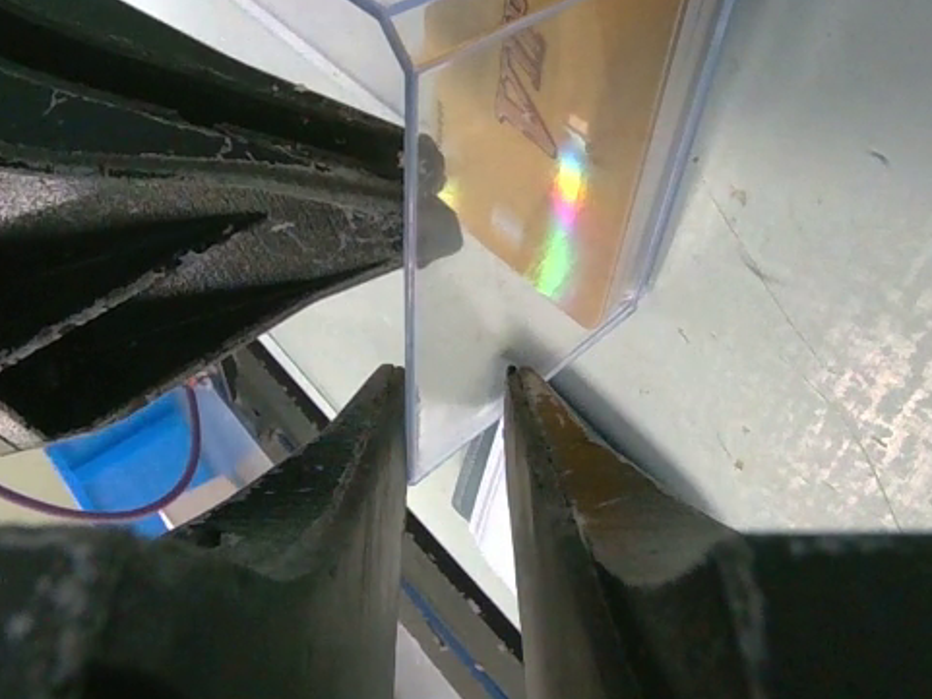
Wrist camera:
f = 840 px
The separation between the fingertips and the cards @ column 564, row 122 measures five centimetres.
